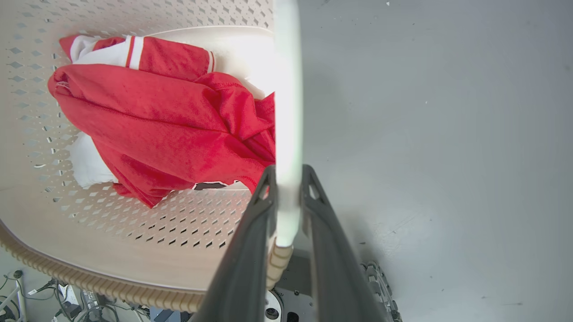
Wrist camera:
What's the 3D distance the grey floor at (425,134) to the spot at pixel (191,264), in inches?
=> The distance separating the grey floor at (425,134) and the spot at pixel (191,264) is roughly 18 in.
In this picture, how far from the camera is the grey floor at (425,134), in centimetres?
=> The grey floor at (425,134) appears at a camera distance of 42 cm.
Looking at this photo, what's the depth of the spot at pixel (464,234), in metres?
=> The spot at pixel (464,234) sits 0.43 m from the camera.
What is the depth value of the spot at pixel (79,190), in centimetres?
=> In camera coordinates, the spot at pixel (79,190) has a depth of 23 cm.
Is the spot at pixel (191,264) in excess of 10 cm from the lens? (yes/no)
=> yes
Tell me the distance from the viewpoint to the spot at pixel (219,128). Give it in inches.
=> Measured from the camera, the spot at pixel (219,128) is 9 in away.
